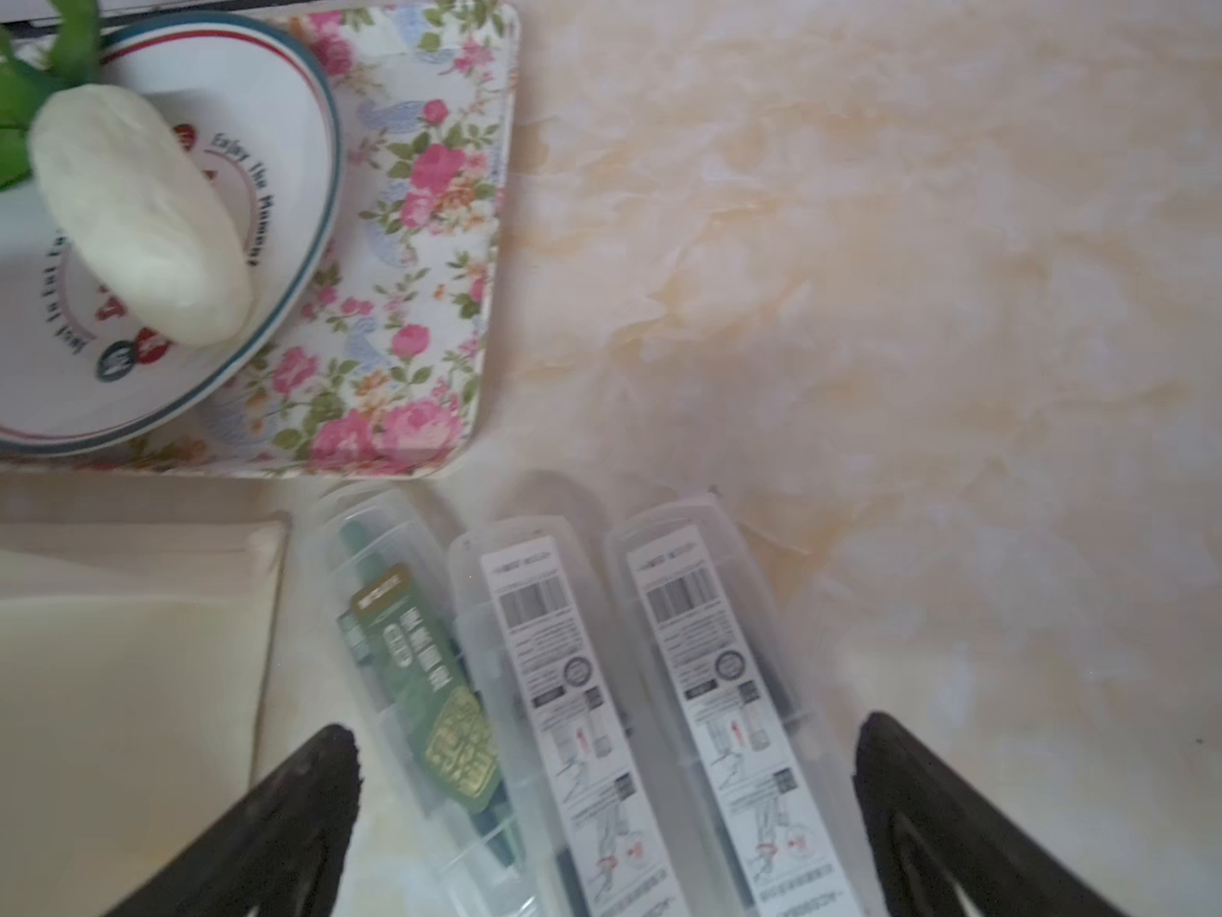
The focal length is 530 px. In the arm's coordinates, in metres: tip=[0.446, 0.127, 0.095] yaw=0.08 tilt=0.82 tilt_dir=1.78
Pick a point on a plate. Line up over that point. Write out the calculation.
Plate: pixel (38, 367)
Where the gripper would land: (636, 718)
Error right in the image ≈ -0.257 m
Error up in the image ≈ 0.122 m
Image right, in the arm's axes = (cos(yaw), sin(yaw)) = (cos(0.08), sin(0.08)) = (0.997, 0.080)
Image up, in the arm's axes = (-sin(yaw), cos(yaw)) = (-0.080, 0.997)
Move = error right * image right + error up * image up = -0.257 * (0.997, 0.080) + 0.122 * (-0.080, 0.997) = (-0.266, 0.101) m
Target = tip + move = (0.446, 0.127) + (-0.266, 0.101) = (0.180, 0.228) m
Distance to move = sqrt((-0.266)^2 + 0.101^2) = 0.285 m
Lined up before the move (within 0.02 m)? 0.285 >= 0.02, so no
